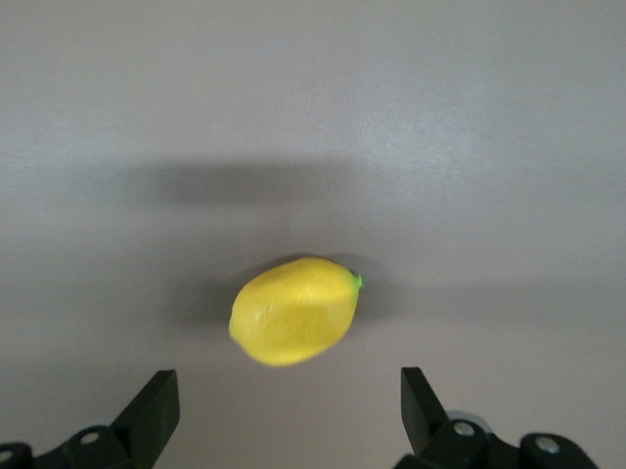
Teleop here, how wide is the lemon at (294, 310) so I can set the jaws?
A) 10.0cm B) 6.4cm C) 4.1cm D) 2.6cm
B)
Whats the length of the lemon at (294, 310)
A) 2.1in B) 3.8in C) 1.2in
B)
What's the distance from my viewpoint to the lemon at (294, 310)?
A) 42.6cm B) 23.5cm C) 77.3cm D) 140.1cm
B)
